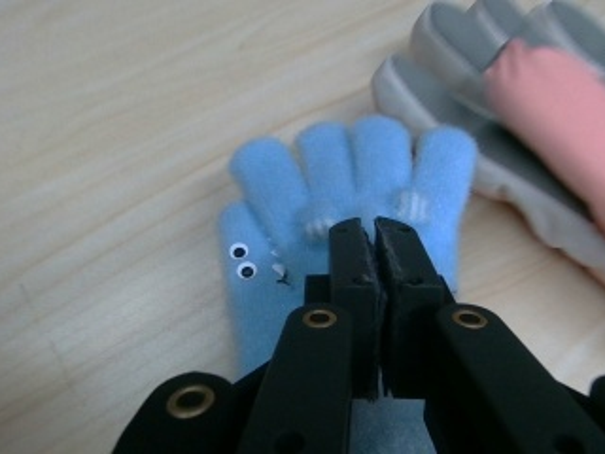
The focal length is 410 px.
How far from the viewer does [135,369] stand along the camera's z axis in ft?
0.47

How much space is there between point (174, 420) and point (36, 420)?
11.4cm

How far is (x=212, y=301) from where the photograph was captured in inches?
6.00

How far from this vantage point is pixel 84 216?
0.17m

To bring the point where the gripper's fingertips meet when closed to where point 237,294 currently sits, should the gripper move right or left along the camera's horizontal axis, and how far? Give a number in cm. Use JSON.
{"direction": "left", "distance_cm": 3.7}

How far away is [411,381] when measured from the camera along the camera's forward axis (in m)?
0.08

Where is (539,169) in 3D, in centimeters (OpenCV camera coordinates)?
(8.4, -2.0, 13.9)

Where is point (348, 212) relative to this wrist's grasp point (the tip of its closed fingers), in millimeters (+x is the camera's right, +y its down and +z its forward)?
(-4, -12, 9)

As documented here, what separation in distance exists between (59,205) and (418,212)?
0.14 m

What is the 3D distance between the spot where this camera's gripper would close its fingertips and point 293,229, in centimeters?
2.4

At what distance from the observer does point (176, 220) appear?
0.17 metres

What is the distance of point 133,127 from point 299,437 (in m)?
0.17

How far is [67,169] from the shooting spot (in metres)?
0.18

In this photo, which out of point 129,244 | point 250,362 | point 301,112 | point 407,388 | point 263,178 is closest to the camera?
point 407,388

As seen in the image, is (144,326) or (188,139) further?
(188,139)

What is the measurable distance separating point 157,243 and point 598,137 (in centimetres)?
15.7

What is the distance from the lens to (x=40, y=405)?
0.14 meters

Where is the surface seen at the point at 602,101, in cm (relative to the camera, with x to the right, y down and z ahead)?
(9.5, -4.0, 12.2)

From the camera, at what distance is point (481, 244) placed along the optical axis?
15.9 cm

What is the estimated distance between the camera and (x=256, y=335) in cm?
11.1

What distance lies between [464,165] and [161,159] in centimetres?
12.2

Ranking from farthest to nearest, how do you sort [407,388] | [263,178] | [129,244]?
1. [129,244]
2. [263,178]
3. [407,388]

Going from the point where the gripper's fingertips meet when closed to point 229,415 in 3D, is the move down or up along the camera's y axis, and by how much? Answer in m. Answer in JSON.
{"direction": "down", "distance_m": 0.018}

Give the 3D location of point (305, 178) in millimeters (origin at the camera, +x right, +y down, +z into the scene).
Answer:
(1, -16, 139)

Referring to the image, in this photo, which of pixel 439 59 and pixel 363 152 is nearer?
pixel 363 152

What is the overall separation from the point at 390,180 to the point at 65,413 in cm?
12.9

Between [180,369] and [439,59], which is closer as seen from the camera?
[180,369]
